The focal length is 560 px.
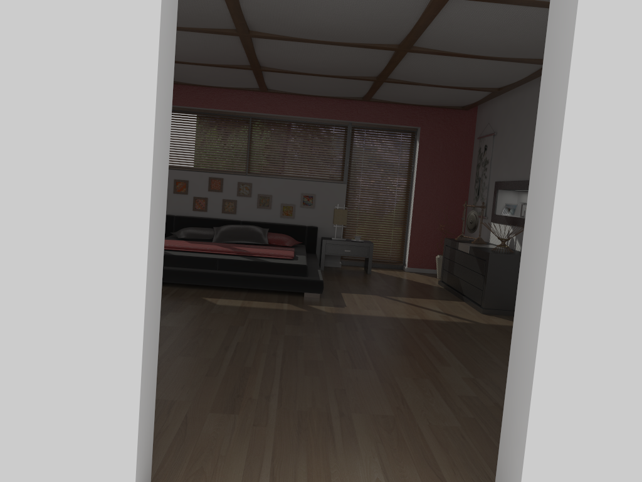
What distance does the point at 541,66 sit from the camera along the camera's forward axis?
5.14m

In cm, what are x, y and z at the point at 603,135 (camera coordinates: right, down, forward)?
(85, -31, 166)

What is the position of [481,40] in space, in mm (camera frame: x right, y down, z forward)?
(1235, -1544, 4285)

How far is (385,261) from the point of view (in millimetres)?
8336

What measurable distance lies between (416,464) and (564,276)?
1.05m

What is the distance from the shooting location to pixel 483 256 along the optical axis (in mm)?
5617

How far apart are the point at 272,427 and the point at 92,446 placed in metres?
0.96

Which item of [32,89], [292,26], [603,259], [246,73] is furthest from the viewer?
[246,73]

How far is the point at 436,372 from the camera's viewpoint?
11.5 ft

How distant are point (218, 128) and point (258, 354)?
5198mm

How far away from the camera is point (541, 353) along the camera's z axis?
1.72m

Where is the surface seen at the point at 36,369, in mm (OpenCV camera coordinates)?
(-850, 385, 1662)

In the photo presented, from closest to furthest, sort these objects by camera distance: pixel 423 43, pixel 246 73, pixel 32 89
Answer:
pixel 32 89, pixel 423 43, pixel 246 73

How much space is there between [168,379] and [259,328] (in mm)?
1280

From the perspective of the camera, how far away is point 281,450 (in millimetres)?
2291

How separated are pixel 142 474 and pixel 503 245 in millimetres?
4684

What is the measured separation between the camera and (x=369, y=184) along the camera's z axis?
822 cm

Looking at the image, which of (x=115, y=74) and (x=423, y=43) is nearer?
(x=115, y=74)

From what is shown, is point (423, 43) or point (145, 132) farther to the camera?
point (423, 43)

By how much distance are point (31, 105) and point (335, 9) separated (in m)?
2.74

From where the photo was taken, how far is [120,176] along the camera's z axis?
1618mm

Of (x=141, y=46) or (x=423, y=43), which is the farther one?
(x=423, y=43)

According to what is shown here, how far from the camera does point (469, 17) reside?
387cm
